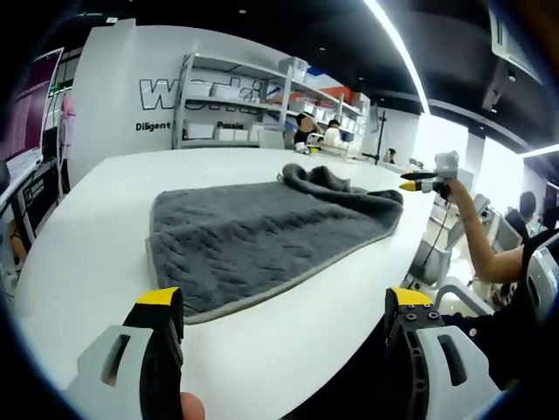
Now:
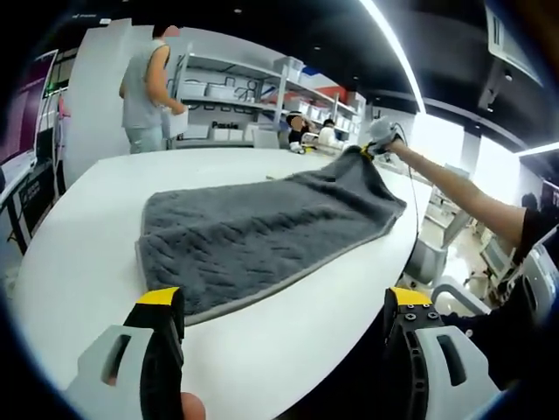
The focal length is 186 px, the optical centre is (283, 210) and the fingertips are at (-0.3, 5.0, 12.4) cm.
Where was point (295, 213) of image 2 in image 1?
[305, 212]
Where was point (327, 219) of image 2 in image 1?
[336, 218]
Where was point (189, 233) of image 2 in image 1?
[200, 231]
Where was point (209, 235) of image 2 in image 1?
[220, 233]
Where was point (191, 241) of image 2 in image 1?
[203, 239]
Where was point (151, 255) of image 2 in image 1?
[163, 252]
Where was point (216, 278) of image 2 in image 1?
[227, 275]
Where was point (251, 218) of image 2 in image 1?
[262, 217]
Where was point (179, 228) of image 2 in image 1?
[189, 226]
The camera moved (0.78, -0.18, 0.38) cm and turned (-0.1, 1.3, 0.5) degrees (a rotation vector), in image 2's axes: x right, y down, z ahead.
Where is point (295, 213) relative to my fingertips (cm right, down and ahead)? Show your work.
Same point in image 1: (305, 212)
Lens distortion: small
With the camera's turn undone = (305, 212) rotated by (0.1, -1.3, -0.5) degrees = (301, 211)
Shift in x = 301 - 295 = 6 px, too small to triangulate
Depth ≈ 30.6 cm
Right of the camera ≈ 2.1 cm
Down from the camera ≈ 0.4 cm
From the fingertips = (right, down, depth) - fingertips = (2.1, 0.4, 30.6) - (-0.3, 5.0, 12.4) = (2.4, -4.6, 18.2) cm
Is that point where the fingertips would close? no
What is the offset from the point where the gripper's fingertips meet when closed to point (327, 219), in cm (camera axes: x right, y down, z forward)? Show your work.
Same point in image 1: (336, 218)
Lens distortion: small
With the camera's turn undone = (336, 218) rotated by (0.1, -1.3, -0.5) degrees = (332, 217)
Shift in x = 332 - 327 = 5 px, too small to triangulate
Depth ≈ 34.7 cm
Right of the camera ≈ 8.6 cm
Down from the camera ≈ 1.6 cm
From the fingertips = (right, down, depth) - fingertips = (8.6, 1.6, 34.7) - (-0.3, 5.0, 12.4) = (8.9, -3.4, 22.3) cm
Is that point where the fingertips would close? no
